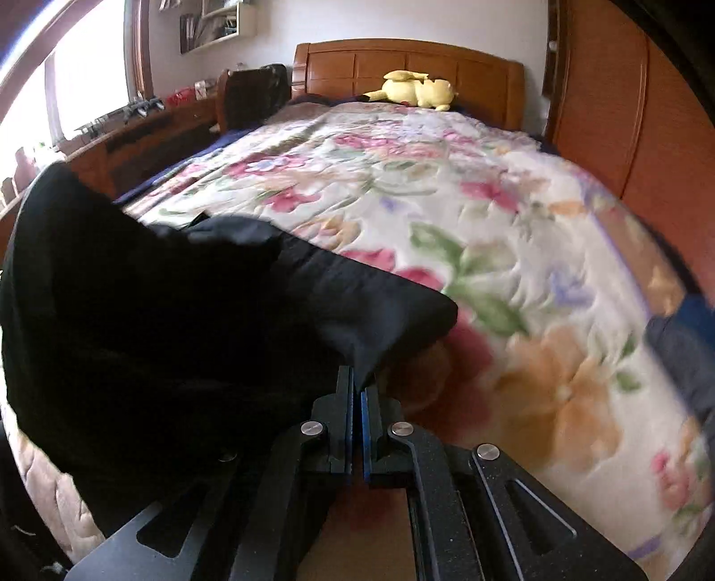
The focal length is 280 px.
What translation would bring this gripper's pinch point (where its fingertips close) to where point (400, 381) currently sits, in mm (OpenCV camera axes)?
(38, 31, 99)

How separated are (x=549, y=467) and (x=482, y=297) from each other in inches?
7.55

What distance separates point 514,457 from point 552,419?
5.5 centimetres

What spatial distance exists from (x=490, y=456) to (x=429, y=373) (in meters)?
0.173

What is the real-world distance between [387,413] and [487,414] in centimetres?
16.4

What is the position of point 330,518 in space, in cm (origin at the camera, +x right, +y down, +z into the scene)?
(-1.5, 15.1, 15.5)

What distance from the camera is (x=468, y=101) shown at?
1.291 meters

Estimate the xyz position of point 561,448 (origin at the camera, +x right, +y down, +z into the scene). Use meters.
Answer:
(0.179, 0.128, 0.171)

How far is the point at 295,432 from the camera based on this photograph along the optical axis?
0.075m

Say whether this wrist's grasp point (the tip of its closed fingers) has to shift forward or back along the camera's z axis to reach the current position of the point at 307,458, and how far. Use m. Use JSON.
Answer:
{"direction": "back", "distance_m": 0.061}

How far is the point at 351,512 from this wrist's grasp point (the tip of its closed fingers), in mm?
114

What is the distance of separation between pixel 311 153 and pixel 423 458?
2.545 ft

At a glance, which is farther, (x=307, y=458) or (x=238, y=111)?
(x=238, y=111)

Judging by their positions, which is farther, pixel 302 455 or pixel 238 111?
pixel 238 111

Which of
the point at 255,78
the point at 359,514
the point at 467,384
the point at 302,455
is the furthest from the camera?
the point at 255,78

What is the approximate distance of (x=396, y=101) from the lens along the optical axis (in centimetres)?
125.1

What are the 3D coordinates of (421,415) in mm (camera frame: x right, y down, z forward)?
(54, 90, 208)

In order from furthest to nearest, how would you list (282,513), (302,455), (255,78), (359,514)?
(255,78) → (359,514) → (302,455) → (282,513)

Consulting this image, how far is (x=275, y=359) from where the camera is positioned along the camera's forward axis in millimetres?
187

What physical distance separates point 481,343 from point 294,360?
0.175 m

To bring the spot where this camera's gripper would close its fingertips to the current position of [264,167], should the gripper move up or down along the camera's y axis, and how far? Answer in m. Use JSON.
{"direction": "up", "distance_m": 0.355}

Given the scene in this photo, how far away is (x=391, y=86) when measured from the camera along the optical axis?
1207 millimetres

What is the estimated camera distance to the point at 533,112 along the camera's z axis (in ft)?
4.057

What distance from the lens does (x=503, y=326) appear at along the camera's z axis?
263 mm

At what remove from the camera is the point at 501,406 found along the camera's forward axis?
20.7 centimetres

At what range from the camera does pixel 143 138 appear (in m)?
1.068
